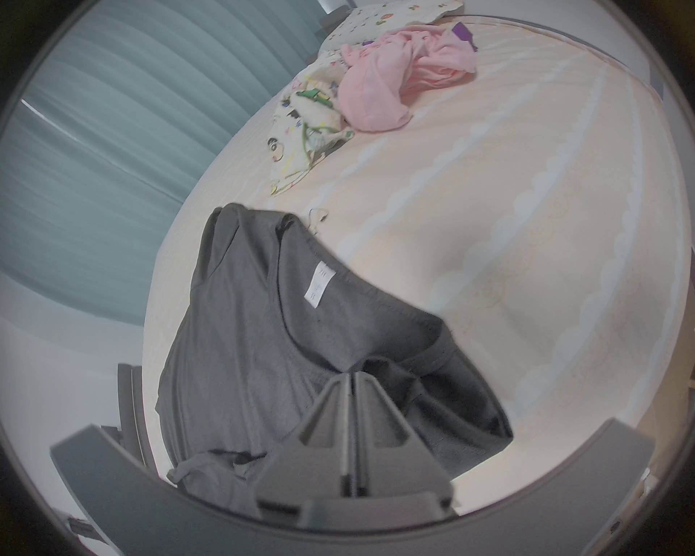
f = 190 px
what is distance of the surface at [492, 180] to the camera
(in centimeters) roughly 11.0 centimeters
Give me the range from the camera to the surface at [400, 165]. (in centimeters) roughly 15.4 centimeters
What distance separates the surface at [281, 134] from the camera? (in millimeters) roughly 210 millimeters
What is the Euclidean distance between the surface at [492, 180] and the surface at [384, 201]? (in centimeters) roughly 8.9 centimeters
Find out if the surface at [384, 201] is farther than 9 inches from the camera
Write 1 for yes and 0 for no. 0
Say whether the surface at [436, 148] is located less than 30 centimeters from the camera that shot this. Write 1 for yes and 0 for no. 1
